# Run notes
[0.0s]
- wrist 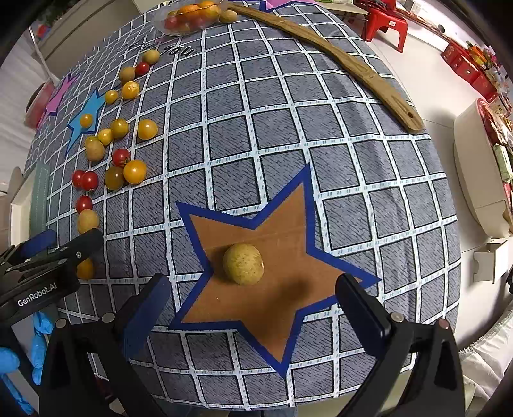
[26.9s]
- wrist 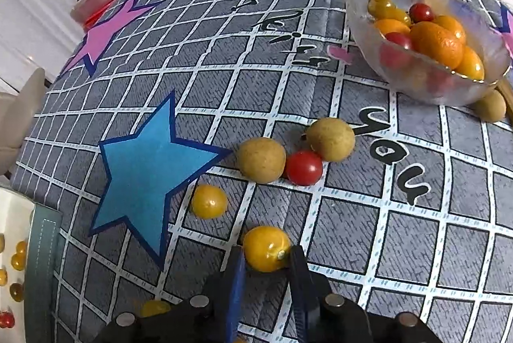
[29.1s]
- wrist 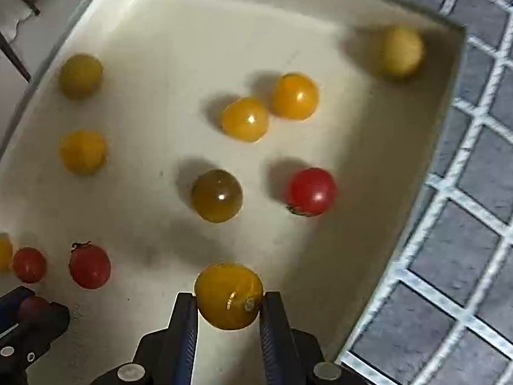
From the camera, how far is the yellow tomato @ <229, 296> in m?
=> 0.113
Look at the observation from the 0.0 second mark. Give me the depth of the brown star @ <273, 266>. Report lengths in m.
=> 0.155
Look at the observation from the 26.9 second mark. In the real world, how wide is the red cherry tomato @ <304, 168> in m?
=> 0.020
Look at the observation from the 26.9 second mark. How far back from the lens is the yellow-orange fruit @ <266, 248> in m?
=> 0.115
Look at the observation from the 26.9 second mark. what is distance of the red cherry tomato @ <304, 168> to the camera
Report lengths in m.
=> 0.126
